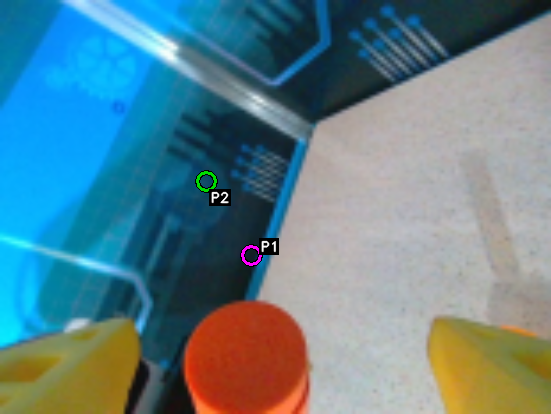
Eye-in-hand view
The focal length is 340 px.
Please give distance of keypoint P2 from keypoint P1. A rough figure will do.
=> 22 cm
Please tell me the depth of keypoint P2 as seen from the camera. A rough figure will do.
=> 81 cm
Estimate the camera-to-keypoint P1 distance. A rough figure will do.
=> 86 cm
